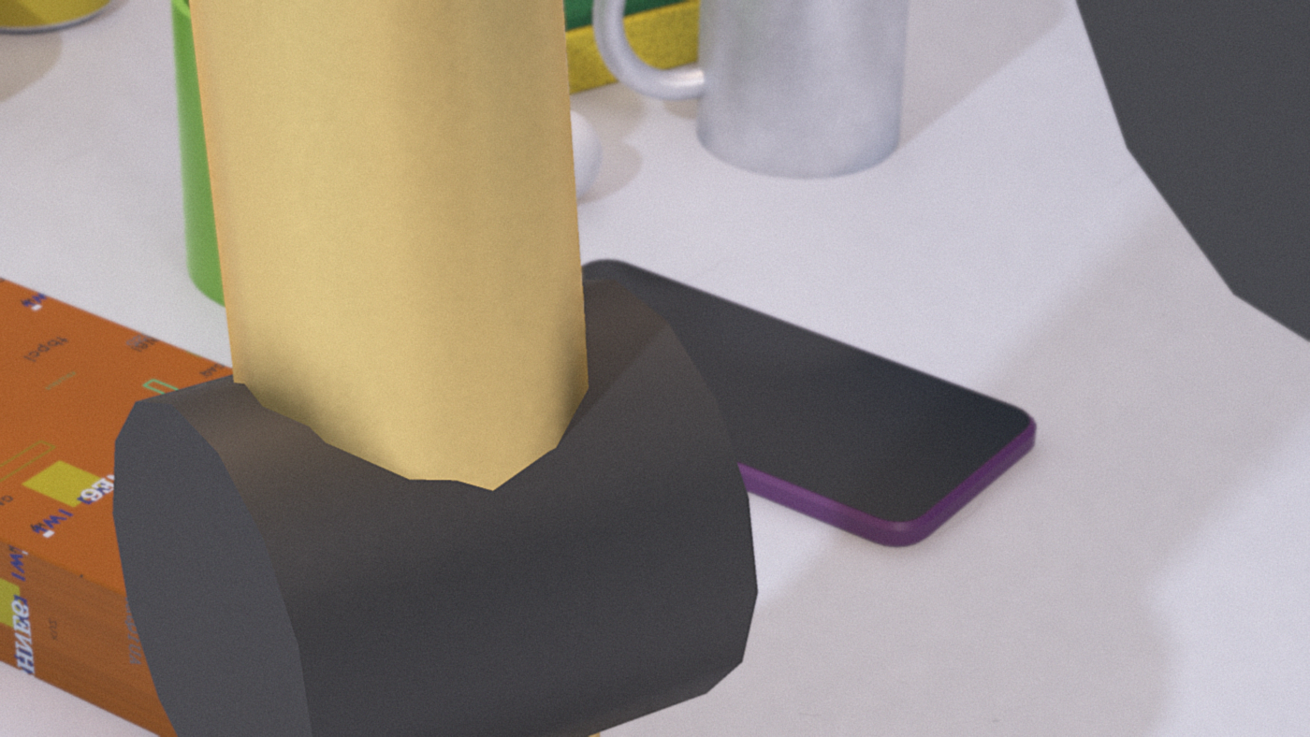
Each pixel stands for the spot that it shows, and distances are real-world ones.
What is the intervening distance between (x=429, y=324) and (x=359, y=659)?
61 mm

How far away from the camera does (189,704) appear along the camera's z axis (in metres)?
0.613

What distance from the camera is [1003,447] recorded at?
87.7 centimetres

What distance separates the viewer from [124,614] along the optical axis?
75.4 cm

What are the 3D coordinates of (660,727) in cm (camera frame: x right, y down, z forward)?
(0.1, 8.9, 77.7)

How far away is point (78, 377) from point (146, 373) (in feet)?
0.059

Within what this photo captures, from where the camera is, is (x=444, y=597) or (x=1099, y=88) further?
(x=1099, y=88)

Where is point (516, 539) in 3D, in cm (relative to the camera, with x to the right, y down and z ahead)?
(-2.6, 3.1, 57.4)

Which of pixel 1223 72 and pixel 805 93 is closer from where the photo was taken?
pixel 1223 72

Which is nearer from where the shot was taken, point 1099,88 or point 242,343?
point 242,343

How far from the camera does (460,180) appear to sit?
550 mm

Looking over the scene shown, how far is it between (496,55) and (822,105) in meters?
0.482

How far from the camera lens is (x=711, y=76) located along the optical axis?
3.395 feet

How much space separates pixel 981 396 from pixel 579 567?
0.340 metres

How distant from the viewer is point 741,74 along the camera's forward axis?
1.022m

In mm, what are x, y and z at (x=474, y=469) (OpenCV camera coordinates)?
(-33, 18, 572)

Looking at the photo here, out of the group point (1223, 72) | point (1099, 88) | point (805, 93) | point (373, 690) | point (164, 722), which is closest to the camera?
point (1223, 72)

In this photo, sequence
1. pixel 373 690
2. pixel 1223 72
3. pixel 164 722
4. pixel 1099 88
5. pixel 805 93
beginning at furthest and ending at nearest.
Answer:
pixel 1099 88 > pixel 805 93 > pixel 164 722 > pixel 373 690 > pixel 1223 72

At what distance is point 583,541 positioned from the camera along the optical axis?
0.580m

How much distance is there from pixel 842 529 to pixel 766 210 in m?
0.188

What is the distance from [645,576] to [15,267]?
435 mm

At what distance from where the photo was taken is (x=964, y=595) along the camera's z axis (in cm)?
82.9

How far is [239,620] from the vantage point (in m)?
0.575
